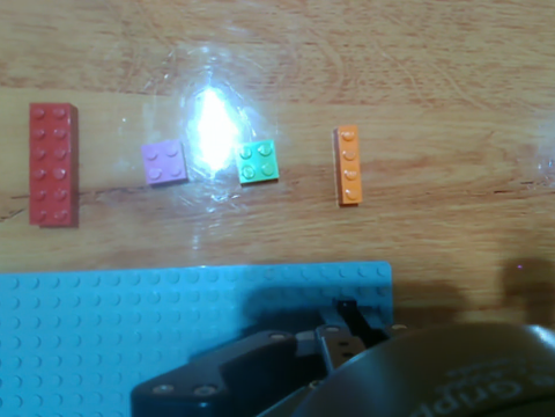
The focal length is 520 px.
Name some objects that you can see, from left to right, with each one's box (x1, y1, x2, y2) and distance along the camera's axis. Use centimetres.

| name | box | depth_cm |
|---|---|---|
| red lego brick | [29, 103, 79, 227] | 20.8 |
| purple lego brick | [141, 140, 187, 184] | 21.0 |
| green lego brick | [236, 140, 279, 184] | 21.3 |
| orange lego brick | [334, 125, 362, 205] | 21.7 |

